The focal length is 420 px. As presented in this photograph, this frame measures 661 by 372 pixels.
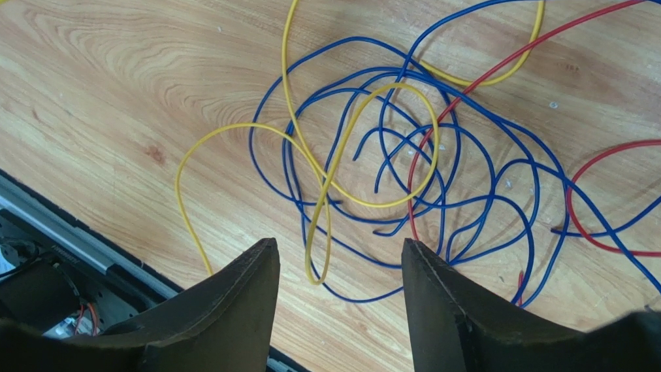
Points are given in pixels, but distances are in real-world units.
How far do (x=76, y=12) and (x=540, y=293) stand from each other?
32.8cm

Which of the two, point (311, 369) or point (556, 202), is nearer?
point (556, 202)

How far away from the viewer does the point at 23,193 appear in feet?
1.384

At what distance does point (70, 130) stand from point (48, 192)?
0.092 m

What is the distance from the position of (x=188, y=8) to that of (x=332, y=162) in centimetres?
11.8

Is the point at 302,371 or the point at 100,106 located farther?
the point at 302,371

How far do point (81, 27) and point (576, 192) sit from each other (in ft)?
1.018

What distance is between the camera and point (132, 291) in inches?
15.27

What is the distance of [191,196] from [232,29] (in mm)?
125

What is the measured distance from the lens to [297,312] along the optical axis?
11.86 inches

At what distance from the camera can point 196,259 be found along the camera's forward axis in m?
0.330

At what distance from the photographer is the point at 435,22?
0.184 meters

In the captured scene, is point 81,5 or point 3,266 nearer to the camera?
point 81,5

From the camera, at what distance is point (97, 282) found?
39.4cm

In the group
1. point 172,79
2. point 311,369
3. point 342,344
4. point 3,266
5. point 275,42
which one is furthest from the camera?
point 3,266

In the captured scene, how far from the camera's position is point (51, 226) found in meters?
0.417

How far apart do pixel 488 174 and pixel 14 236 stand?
46.7cm

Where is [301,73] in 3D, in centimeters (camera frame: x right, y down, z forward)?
(-1.5, -5.9, 22.3)

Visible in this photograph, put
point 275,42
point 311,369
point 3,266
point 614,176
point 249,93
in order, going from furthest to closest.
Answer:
point 3,266, point 311,369, point 249,93, point 275,42, point 614,176

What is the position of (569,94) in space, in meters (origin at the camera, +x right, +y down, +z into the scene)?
(0.098, -0.038, 0.171)

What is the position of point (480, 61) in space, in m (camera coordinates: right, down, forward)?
(0.065, -0.054, 0.181)

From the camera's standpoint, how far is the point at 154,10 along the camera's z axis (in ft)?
0.822

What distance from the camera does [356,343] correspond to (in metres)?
0.286
